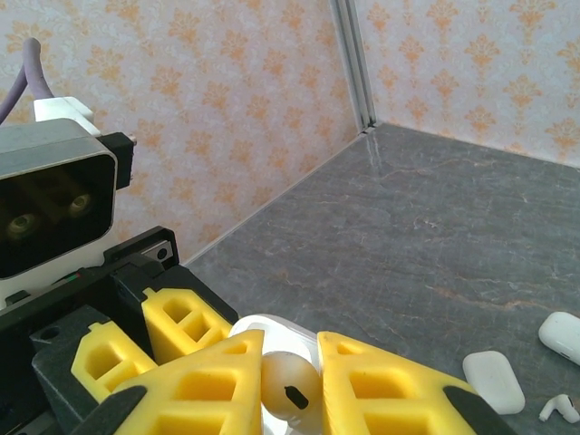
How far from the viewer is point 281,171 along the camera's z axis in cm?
82.2

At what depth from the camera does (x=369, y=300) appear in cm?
48.2

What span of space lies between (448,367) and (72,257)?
38.5 cm

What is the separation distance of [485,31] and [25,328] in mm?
680

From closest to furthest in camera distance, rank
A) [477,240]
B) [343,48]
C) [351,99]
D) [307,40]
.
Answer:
[477,240], [307,40], [343,48], [351,99]

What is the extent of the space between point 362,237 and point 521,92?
1.147 ft

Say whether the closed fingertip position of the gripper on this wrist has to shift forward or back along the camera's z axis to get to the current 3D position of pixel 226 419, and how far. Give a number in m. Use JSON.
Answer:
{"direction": "back", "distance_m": 0.038}

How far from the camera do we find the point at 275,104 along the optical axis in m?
0.750

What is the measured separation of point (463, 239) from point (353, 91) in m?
0.485

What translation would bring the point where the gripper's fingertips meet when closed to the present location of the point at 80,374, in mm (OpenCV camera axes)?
(-68, 15, 17)

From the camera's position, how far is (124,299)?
5.80 inches

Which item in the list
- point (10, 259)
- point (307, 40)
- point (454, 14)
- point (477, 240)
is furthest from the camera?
point (307, 40)

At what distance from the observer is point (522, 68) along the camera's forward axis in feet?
1.800

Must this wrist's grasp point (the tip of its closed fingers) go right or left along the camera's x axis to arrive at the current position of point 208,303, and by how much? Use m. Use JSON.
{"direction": "left", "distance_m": 0.036}

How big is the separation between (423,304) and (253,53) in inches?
21.28

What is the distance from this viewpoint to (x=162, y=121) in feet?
2.067

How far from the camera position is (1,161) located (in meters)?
0.096

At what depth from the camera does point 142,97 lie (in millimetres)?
596

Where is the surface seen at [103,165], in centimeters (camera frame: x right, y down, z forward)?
(-6.3, -1.6, 11.7)

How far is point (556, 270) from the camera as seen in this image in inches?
16.87

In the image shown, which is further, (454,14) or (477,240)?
(454,14)

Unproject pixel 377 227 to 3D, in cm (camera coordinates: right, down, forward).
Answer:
(13.8, 2.1, 58.2)

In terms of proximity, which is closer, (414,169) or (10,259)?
(10,259)

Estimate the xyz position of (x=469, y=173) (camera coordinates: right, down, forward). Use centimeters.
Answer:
(30.4, -7.1, 60.7)

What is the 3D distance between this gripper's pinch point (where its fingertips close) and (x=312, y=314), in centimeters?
41.5

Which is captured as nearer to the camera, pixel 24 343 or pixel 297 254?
pixel 24 343

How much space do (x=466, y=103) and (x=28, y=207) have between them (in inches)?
28.26
